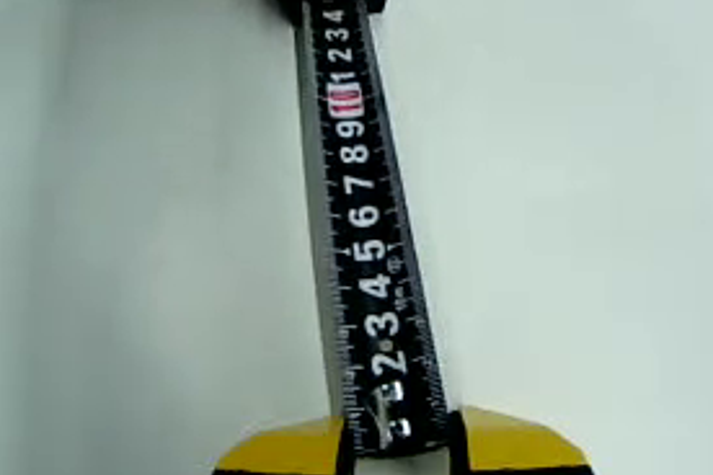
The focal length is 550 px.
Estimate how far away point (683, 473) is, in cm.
11.3
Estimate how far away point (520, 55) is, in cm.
18.9
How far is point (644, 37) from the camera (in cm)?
19.4
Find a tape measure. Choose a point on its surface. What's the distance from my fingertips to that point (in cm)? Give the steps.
Where the fingertips would meet: at (401, 412), depth ≈ 12.5 cm
Tape measure: at (396, 411), depth ≈ 11.8 cm
Forward = object depth - fingertip depth = 11.8 - 12.5 = -0.7 cm
Right of the fingertips ≈ -0.1 cm
Down from the fingertips ≈ -0.4 cm
Total distance = √(forward² + right² + down²) = √((-0.7)² + (-0.1)² + (-0.4)²) = 0.8 cm
